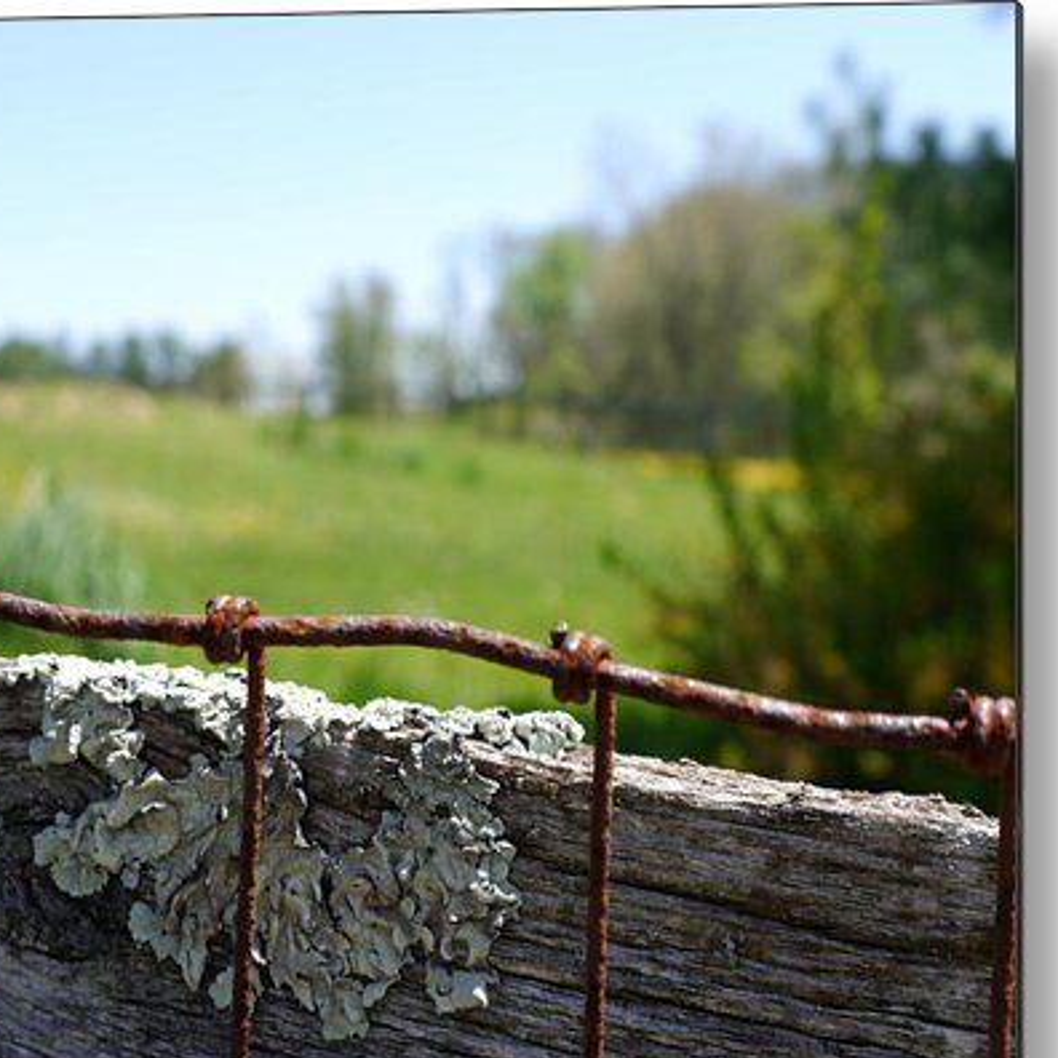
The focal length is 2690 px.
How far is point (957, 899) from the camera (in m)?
0.522
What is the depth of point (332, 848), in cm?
53.1
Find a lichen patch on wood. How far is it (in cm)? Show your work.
Position in the image: (300, 880)
Edges: (33, 757), (519, 901)
Size in pixels = √((519 - 33)² + (901 - 757)²) = 507 px
Real size ≈ 10.0 cm
Distance from the camera = focal length × real size / size in pixels = 2690 × 10.0 / 507 = 53.1 cm
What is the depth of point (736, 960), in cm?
52.4
